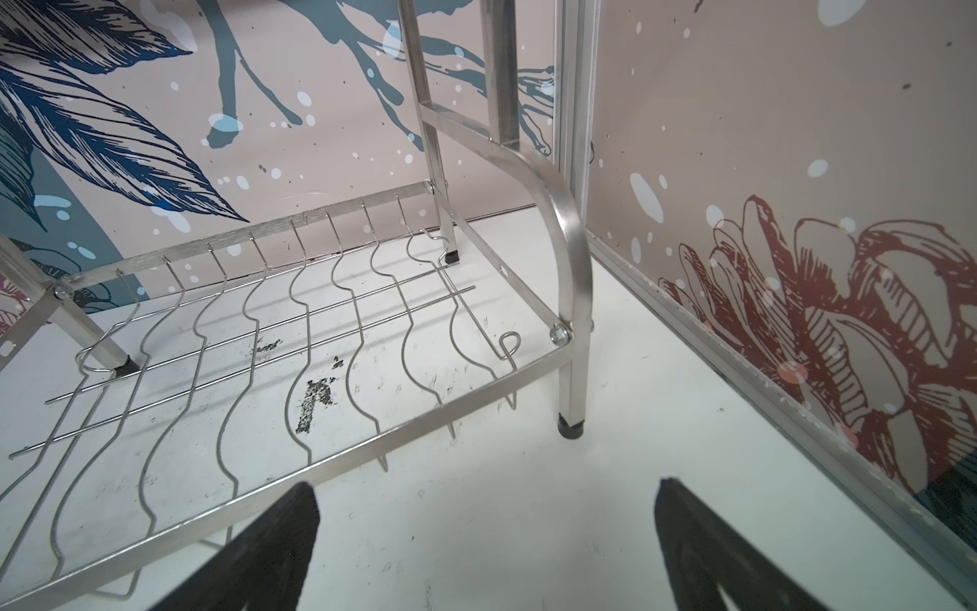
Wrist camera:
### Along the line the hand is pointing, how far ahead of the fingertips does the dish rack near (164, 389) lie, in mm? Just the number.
162

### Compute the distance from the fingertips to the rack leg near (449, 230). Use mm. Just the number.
304

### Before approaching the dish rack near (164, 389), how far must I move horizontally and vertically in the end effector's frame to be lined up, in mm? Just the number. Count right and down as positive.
[-263, 100]

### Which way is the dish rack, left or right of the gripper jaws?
left

